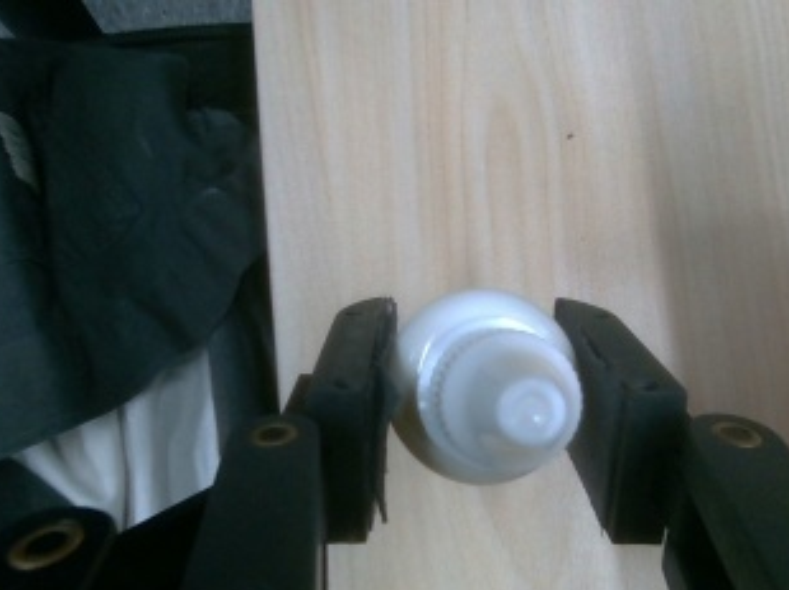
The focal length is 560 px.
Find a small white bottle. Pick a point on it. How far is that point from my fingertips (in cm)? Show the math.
Where the fingertips would meet: at (463, 337), depth ~ 11.2 cm
Small white bottle: at (492, 392), depth ~ 7.4 cm
Ahead = object depth - fingertip depth = 7.4 - 11.2 = -3.8 cm
Right of the fingertips ~ 0.1 cm
Down from the fingertips ~ 0.5 cm
Total distance = sqrt(ahead**2 + right**2 + down**2) = sqrt((-3.8)**2 + 0.1**2 + 0.5**2) = 3.8 cm
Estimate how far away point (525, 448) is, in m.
0.073
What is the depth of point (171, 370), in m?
0.236
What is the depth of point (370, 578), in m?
0.140
